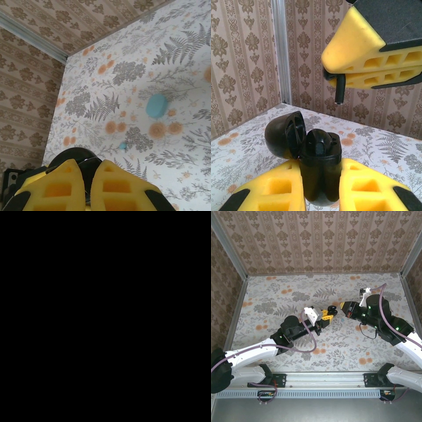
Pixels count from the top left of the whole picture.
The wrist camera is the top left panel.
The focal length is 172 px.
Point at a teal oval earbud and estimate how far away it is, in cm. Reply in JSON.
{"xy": [156, 106], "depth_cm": 40.7}
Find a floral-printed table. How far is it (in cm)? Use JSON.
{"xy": [189, 145], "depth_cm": 35.0}
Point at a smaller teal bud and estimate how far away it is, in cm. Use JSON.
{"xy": [122, 145], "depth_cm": 46.1}
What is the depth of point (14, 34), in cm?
79.8
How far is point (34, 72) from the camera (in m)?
0.849
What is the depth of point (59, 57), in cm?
93.8
